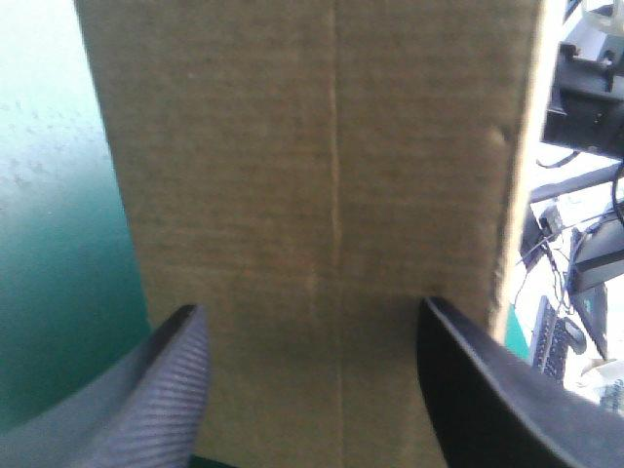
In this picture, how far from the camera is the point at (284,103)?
10.9 centimeters
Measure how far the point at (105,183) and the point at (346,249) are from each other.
27.5 centimeters
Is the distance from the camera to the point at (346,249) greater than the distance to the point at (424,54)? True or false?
True
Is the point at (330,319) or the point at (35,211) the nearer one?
The point at (330,319)
